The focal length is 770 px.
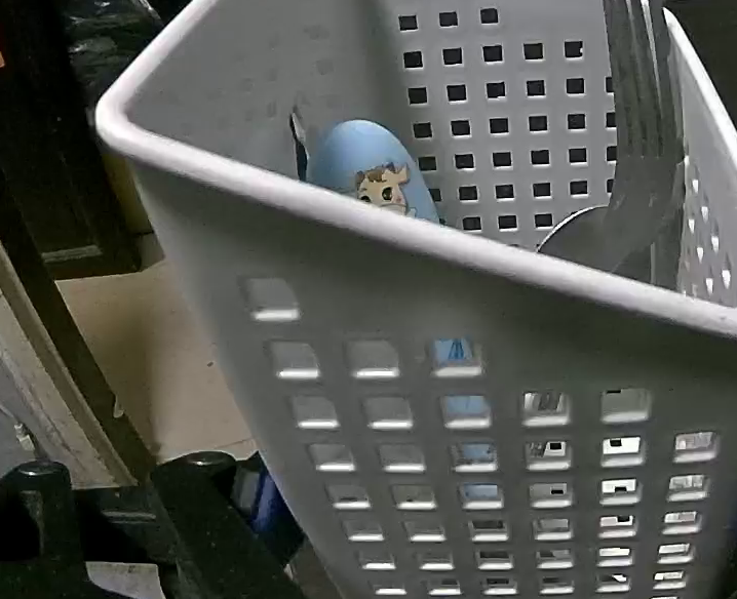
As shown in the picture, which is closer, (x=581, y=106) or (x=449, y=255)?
(x=449, y=255)

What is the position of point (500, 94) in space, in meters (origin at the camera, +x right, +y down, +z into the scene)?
(0.032, -0.051, 0.183)

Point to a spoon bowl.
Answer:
(586, 239)

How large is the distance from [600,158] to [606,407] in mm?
107

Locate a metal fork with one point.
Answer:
[643, 106]

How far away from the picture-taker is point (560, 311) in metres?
0.080

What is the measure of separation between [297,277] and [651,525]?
61 mm

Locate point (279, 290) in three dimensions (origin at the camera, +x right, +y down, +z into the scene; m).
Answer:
(-0.010, -0.001, 0.087)

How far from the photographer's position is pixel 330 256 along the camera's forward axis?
0.082 m

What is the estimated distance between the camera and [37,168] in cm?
160.1

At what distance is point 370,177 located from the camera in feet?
0.475

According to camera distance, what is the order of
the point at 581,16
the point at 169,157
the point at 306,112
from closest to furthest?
1. the point at 169,157
2. the point at 306,112
3. the point at 581,16

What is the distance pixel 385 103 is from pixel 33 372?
88.9cm

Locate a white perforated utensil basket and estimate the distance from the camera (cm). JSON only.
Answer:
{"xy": [494, 352], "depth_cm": 8.6}

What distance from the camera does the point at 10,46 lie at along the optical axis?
142.0 centimetres

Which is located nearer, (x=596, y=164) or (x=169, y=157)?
(x=169, y=157)

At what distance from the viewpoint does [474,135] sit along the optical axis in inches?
7.34

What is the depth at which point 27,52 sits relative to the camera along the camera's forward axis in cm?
143.2

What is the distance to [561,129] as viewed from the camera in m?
0.180

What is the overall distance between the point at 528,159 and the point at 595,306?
11.5cm
